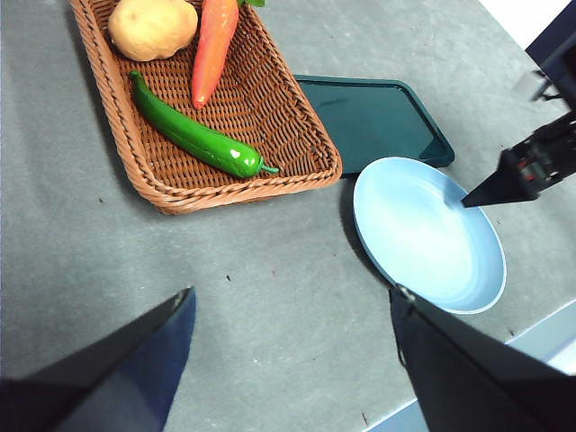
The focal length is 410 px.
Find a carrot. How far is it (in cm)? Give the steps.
Location: (214, 49)
Opposite edges: (196, 51), (226, 55)
Apparent size = sqrt((226 - 196)**2 + (55 - 51)**2) = 30 px
Physical size ~ 3.1 cm
Depth = focal length * physical size / apparent size = 410 * 3.1 / 30 = 42.4 cm
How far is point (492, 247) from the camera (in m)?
0.485
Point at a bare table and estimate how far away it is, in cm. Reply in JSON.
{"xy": [270, 298], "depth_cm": 35.1}
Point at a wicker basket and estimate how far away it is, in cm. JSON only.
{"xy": [296, 157], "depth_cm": 40.6}
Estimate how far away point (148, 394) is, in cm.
9.7
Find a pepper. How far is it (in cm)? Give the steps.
Location: (193, 135)
Opposite edges: (134, 94), (257, 174)
Apparent size = sqrt((257 - 134)**2 + (174 - 94)**2) = 147 px
Physical size ~ 13.7 cm
Depth = focal length * physical size / apparent size = 410 * 13.7 / 147 = 38.2 cm
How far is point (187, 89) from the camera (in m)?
0.428
